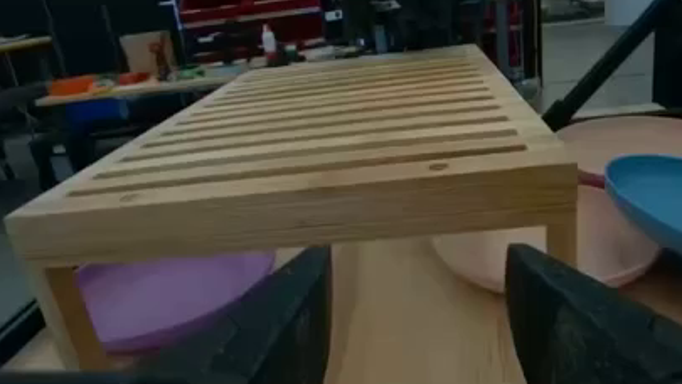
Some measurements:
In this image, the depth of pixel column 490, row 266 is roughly 47 centimetres.
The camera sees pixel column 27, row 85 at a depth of 406 centimetres.
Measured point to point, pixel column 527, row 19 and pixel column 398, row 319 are 311 centimetres apart.
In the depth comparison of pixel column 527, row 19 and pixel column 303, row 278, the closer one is pixel column 303, row 278.
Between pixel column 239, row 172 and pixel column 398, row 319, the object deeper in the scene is pixel column 398, row 319.
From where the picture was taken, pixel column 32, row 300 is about 53 centimetres away.
